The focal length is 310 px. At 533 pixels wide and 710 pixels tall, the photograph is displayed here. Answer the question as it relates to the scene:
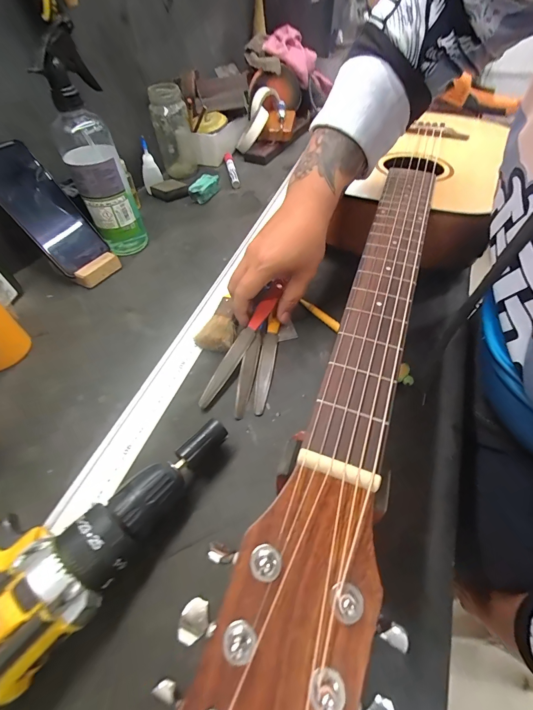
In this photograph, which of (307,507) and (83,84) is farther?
(83,84)

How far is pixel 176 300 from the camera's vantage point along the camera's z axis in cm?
40.3

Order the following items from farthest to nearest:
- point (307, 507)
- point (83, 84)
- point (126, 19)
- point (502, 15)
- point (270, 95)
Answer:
point (270, 95)
point (126, 19)
point (83, 84)
point (502, 15)
point (307, 507)

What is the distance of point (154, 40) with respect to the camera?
1.763 ft

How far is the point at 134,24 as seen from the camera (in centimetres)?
48.9

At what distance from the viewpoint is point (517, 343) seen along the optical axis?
0.740 feet

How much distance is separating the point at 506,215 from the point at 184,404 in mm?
306

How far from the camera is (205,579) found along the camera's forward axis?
0.227 metres

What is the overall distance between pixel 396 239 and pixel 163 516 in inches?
12.20

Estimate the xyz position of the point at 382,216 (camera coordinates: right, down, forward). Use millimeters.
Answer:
(121, -145, 327)

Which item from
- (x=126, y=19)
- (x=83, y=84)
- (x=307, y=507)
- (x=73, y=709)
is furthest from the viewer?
(x=126, y=19)

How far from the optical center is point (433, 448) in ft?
0.922

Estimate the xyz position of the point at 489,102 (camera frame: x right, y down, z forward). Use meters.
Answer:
(0.571, -0.646, 0.801)

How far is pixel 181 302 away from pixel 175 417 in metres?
0.162

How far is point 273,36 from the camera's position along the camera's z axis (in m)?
0.700

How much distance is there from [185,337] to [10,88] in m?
0.379

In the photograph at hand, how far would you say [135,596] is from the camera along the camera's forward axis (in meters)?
0.220

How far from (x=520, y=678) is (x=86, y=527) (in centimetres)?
108.7

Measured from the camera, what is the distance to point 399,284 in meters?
0.254

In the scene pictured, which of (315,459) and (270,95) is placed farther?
(270,95)

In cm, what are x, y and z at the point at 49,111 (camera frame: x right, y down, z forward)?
(-28.7, -32.3, 41.4)

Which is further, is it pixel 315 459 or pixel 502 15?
pixel 502 15

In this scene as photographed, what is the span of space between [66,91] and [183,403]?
1.177ft
